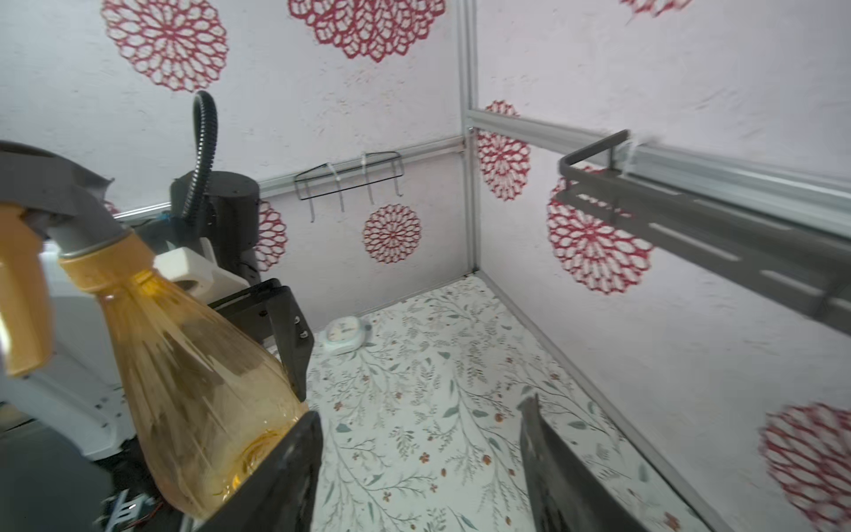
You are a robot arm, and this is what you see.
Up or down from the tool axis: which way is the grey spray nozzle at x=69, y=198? up
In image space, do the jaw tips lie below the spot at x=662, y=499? no
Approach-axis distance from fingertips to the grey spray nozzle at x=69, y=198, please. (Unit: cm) 6.3
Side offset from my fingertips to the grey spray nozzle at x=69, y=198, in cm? 15.5 left
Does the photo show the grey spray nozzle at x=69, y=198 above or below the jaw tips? above
